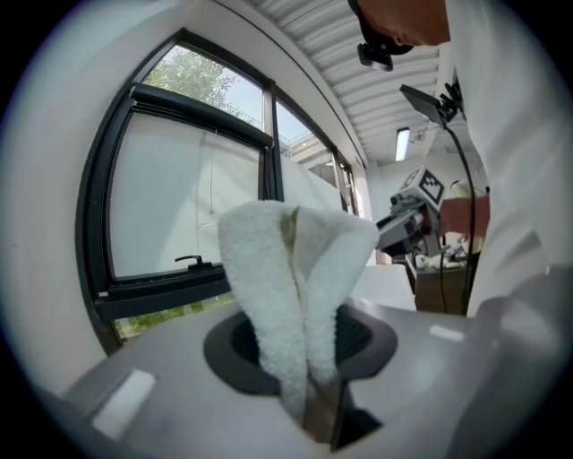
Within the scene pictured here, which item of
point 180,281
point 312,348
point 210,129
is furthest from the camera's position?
point 210,129

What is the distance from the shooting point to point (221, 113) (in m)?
0.529

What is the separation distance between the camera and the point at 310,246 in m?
0.085

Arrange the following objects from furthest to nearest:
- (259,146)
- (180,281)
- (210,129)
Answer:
(259,146) → (210,129) → (180,281)

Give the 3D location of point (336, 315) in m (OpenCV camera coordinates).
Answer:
(0.028, 0.054, 0.073)

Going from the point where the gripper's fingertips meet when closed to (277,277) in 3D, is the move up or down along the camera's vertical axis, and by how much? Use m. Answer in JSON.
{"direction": "up", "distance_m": 0.026}

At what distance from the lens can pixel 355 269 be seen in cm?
7.9

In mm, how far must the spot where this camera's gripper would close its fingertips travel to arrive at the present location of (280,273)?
49

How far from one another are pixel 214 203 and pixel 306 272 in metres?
0.676

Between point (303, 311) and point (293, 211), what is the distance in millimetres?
62

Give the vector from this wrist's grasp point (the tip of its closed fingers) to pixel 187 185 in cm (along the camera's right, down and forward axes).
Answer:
(-47.2, -24.1, 39.8)

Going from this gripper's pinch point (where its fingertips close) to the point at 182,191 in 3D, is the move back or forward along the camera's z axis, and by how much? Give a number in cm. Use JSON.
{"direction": "forward", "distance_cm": 38.0}

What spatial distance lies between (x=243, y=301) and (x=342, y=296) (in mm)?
59

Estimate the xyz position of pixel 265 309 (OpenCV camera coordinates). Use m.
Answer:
(-0.014, 0.046, 0.067)

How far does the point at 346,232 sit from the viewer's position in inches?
3.34

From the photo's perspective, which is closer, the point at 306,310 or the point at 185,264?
the point at 306,310

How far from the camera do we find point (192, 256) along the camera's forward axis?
0.509 m

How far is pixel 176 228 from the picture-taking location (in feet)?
1.549

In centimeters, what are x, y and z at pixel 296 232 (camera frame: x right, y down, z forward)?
(0.4, 0.4, 8.5)

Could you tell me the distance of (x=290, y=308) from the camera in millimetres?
69

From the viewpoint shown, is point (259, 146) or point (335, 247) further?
point (259, 146)

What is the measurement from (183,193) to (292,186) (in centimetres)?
79.5

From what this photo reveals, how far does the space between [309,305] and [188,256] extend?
627 mm

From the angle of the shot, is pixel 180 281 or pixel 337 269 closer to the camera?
pixel 337 269

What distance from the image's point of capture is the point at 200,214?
22.05 inches

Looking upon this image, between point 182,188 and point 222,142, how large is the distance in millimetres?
348

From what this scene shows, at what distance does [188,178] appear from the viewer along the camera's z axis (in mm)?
509
